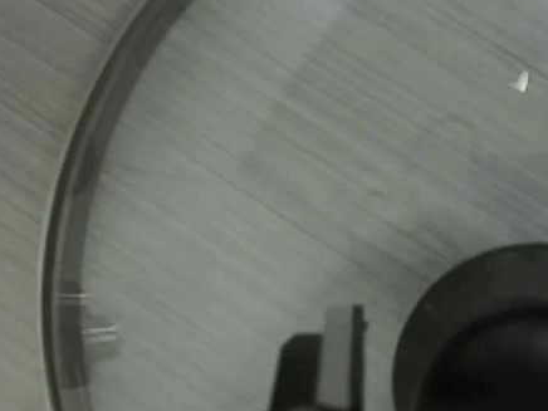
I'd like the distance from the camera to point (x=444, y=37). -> Approx. 21.0 cm
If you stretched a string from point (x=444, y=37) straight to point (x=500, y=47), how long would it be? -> Approx. 1.3 cm
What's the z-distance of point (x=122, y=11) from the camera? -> Approx. 23.5 cm
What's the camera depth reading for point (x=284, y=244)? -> Approx. 22.8 cm
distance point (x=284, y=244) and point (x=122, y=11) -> Approx. 7.0 cm
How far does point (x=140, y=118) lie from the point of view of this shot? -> Approx. 23.6 cm
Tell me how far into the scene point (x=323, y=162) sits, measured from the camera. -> Approx. 22.2 cm
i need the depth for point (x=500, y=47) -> Approx. 20.6 cm
